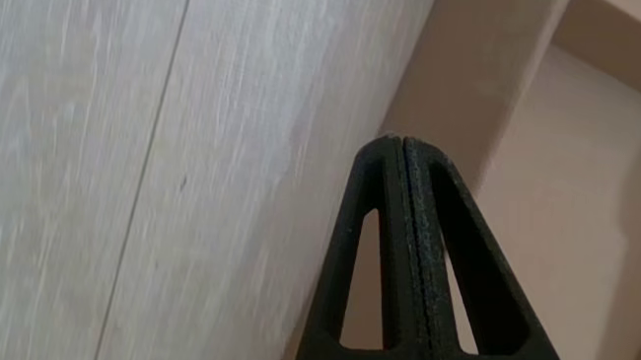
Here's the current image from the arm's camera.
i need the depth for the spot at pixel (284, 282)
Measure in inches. 17.2
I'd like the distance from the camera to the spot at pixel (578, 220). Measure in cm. 50.7
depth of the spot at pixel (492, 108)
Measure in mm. 322
